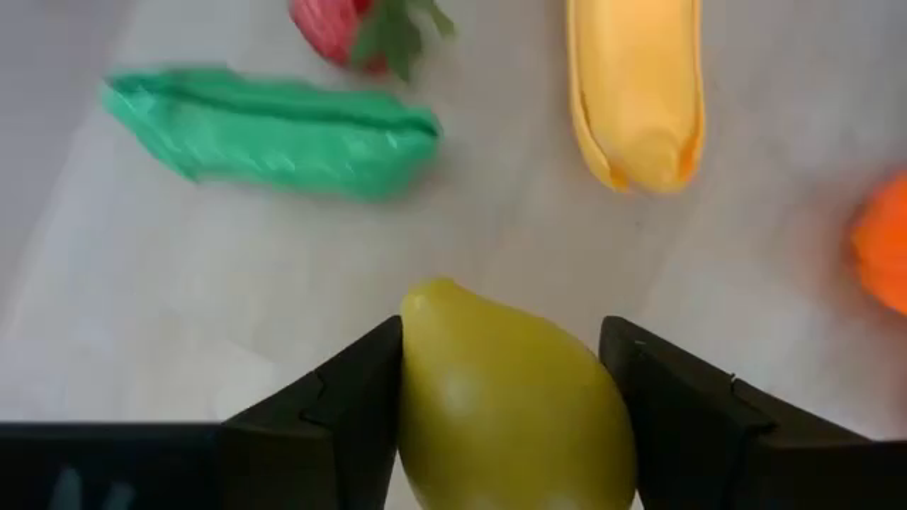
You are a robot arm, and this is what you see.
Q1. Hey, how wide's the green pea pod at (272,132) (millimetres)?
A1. 27 mm.

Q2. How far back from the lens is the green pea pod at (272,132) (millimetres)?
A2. 114 mm.

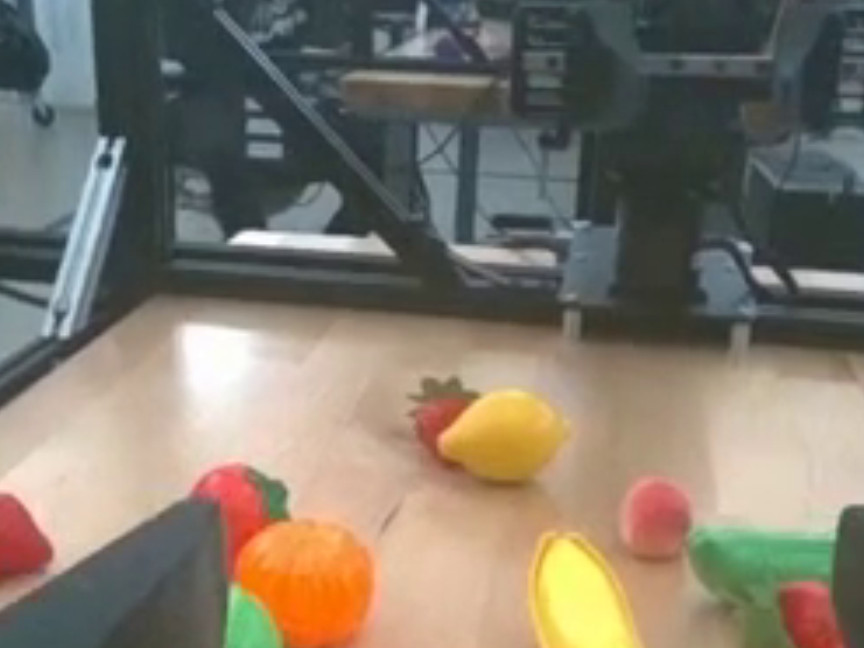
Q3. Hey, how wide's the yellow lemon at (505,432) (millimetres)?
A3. 46 mm.

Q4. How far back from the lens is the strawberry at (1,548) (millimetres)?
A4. 448 mm.

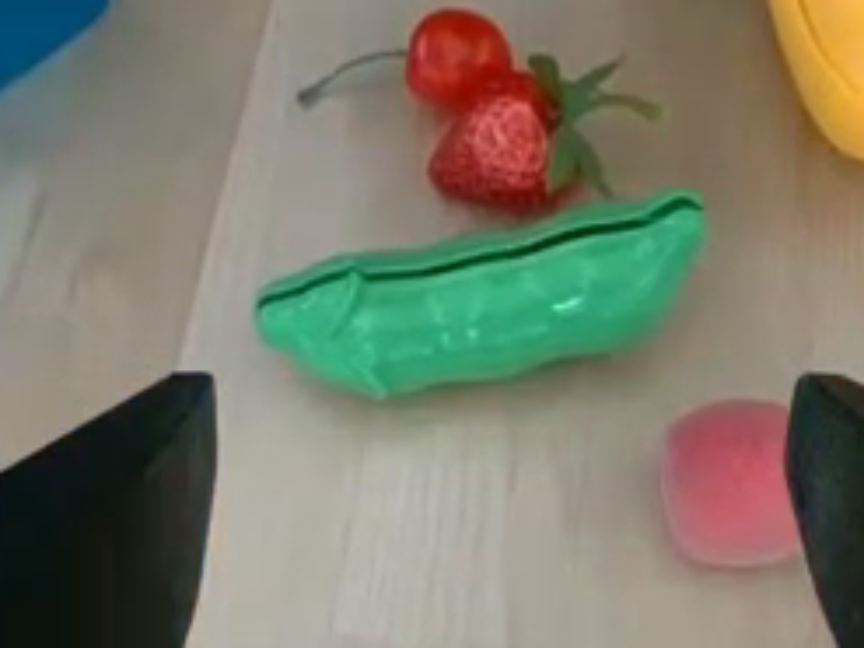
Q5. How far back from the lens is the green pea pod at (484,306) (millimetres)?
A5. 224 mm.

